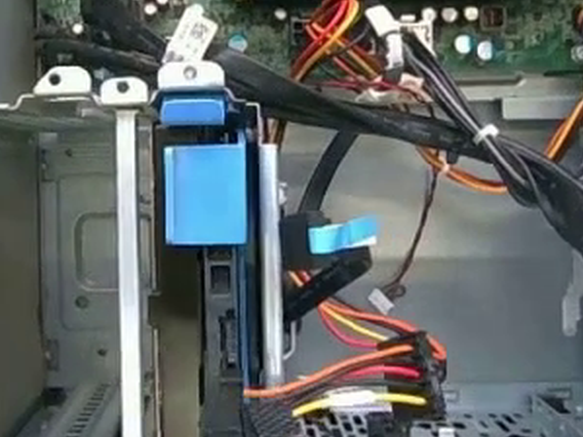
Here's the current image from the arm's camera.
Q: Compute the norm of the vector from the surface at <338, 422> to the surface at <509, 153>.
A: 13.1cm
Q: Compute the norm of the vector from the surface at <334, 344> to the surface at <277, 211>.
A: 16.7cm
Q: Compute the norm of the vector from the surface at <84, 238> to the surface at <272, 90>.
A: 13.3cm
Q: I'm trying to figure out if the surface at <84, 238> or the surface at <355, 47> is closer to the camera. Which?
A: The surface at <355, 47>
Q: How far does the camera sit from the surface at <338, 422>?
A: 33.4cm
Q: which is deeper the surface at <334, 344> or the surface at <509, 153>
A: The surface at <334, 344>
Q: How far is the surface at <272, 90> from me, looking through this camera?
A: 27.1cm
